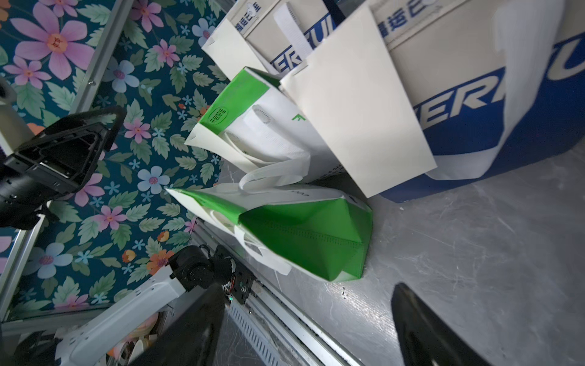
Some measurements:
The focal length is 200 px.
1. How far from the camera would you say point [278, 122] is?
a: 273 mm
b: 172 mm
a
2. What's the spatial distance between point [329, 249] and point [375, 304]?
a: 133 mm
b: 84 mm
a
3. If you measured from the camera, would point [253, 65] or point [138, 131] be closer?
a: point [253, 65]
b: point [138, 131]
a
